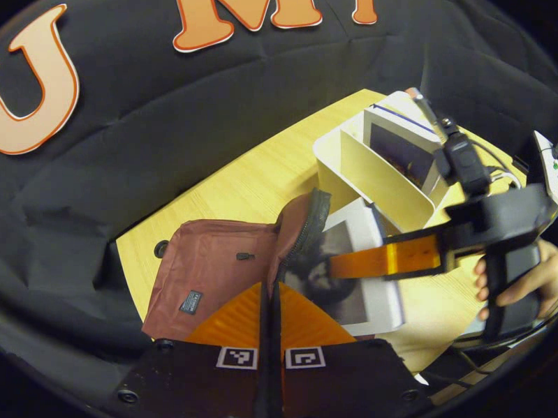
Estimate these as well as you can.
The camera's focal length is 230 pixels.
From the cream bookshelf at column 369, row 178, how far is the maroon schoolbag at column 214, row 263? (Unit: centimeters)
34.7 cm
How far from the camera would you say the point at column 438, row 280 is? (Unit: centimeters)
35.1 cm
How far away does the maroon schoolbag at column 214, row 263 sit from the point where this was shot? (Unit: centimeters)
38.0 cm
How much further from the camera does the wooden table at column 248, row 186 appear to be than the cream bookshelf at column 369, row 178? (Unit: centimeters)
15.5 cm
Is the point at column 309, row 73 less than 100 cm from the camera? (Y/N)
Y
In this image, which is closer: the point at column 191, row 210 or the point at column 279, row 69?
the point at column 279, row 69
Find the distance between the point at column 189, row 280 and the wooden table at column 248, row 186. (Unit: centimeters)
31.1 cm
